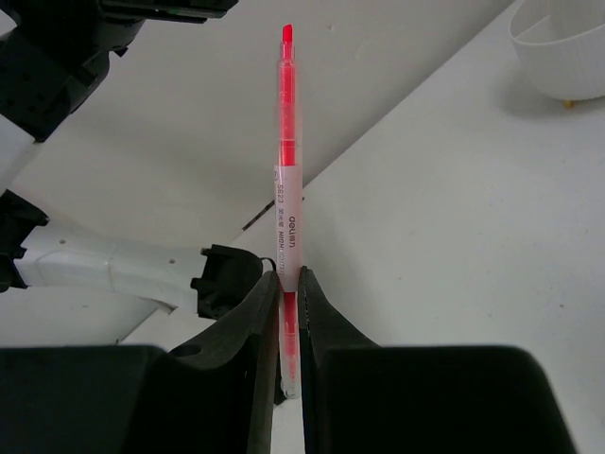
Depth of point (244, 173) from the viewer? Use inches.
27.7 in
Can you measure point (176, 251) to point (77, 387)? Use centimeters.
41.6 cm
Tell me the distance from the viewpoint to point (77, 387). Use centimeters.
3.2 cm
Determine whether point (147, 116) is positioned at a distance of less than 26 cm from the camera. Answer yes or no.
no
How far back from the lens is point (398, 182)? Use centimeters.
53.6 cm
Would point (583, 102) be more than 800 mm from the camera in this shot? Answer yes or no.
no
